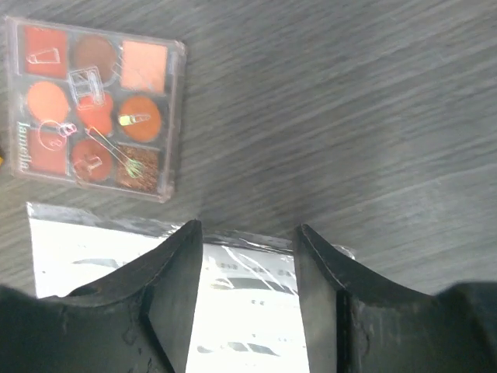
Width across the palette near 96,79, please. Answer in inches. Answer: 3.1 in
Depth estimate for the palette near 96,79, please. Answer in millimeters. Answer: 140 mm
